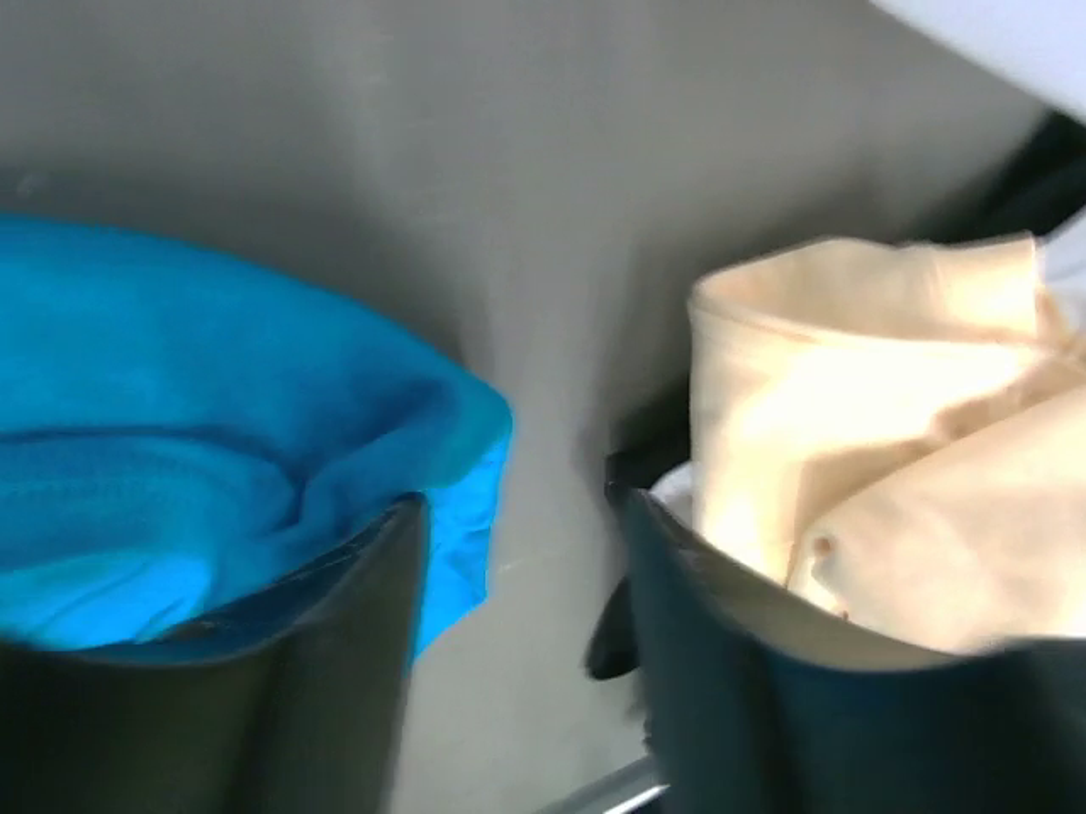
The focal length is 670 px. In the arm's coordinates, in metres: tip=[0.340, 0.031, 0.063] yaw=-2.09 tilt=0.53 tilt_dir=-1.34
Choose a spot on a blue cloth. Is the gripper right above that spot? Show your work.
Blue cloth: pixel (212, 416)
Going straight down, the gripper lands at: (500, 464)
Gap right in the picture ≈ -0.060 m
Gap up in the picture ≈ 0.022 m
Picture right, in the arm's axes = (cos(yaw), sin(yaw)) = (cos(-2.09), sin(-2.09)) = (-0.496, -0.868)
Picture up, in the arm's axes = (-sin(yaw), cos(yaw)) = (0.868, -0.496)
Move = gap right * picture right + gap up * picture up = -0.060 * (-0.496, -0.868) + 0.022 * (0.868, -0.496) = (0.049, 0.041) m
New position = tip + move = (0.340, 0.031) + (0.049, 0.041) = (0.389, 0.072) m
Length of the move = sqrt(0.049^2 + 0.041^2) = 0.064 m
Lined up (within 0.02 m)? 0.064 >= 0.02, so no
